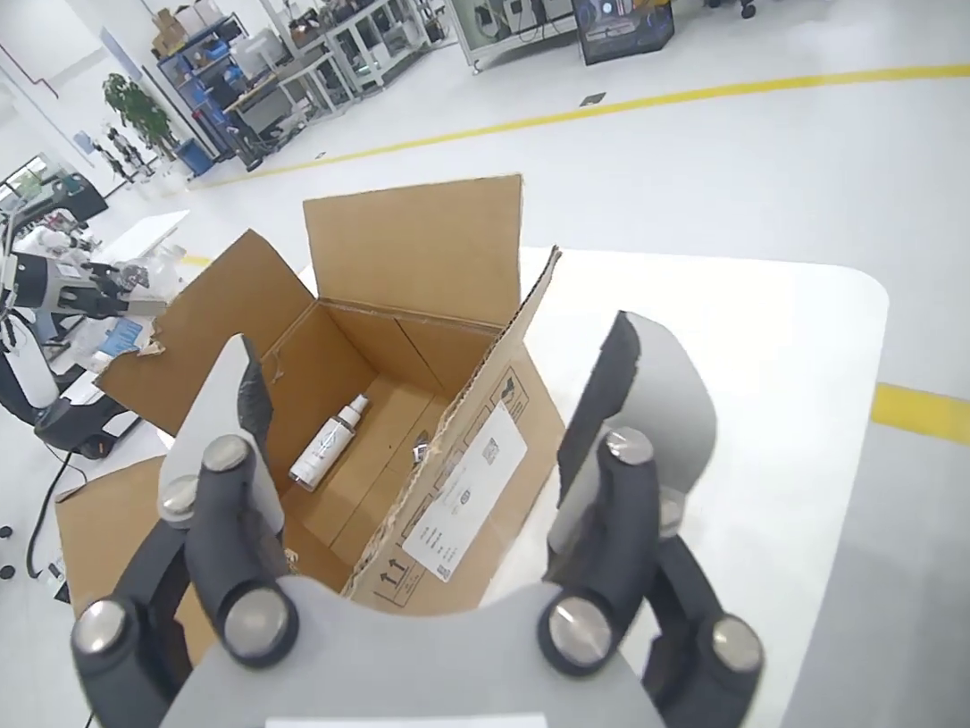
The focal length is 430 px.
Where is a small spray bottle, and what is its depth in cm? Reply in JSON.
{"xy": [334, 437], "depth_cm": 54.0}
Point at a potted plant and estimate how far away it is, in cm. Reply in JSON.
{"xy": [124, 96], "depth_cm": 497.7}
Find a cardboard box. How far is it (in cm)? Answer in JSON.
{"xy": [418, 322], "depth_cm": 41.8}
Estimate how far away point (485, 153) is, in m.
2.459
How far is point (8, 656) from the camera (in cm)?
142.9
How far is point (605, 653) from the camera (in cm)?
5.3
